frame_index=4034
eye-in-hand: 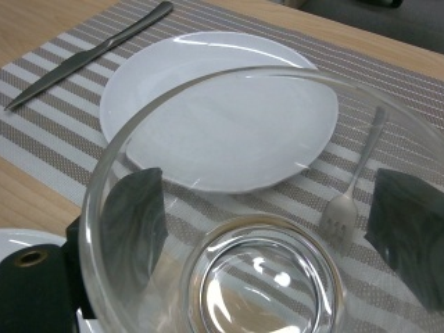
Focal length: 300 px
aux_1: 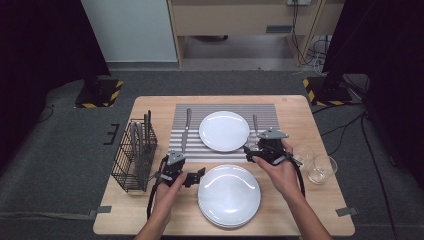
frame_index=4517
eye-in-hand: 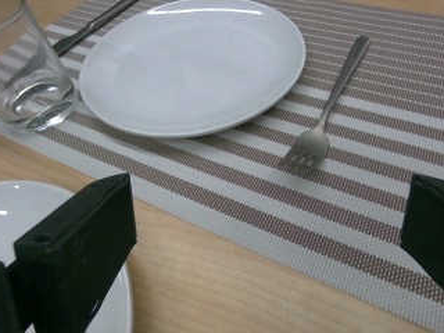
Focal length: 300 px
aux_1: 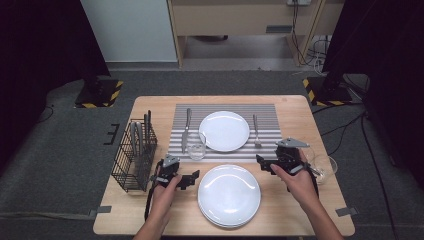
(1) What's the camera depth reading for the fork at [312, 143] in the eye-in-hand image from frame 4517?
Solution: 0.214 metres
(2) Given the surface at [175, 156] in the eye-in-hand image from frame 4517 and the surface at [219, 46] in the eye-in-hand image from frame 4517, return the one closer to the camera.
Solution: the surface at [175, 156] in the eye-in-hand image from frame 4517
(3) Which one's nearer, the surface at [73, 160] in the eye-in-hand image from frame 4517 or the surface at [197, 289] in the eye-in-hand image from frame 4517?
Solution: the surface at [197, 289] in the eye-in-hand image from frame 4517
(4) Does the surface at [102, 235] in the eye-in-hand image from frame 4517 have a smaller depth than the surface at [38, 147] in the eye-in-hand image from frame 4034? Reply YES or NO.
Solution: YES
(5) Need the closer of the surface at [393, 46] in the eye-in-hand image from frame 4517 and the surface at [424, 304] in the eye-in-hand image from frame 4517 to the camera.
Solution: the surface at [424, 304] in the eye-in-hand image from frame 4517
